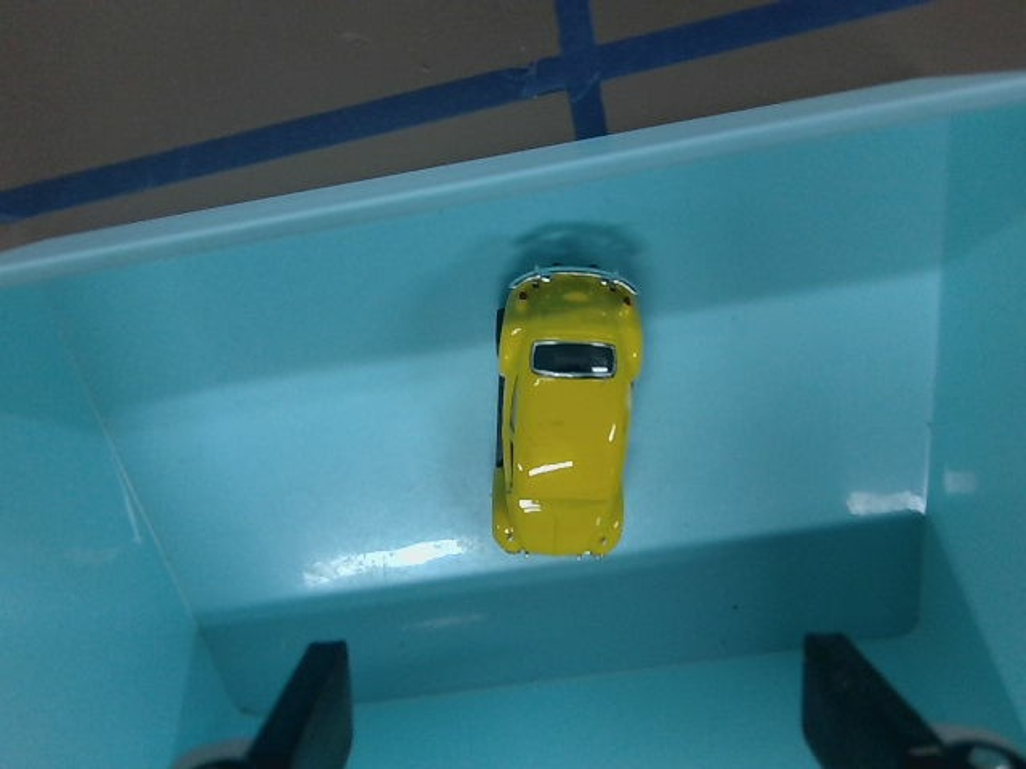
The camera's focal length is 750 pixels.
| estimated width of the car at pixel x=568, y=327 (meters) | 0.042 |
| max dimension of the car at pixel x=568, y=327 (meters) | 0.099 |
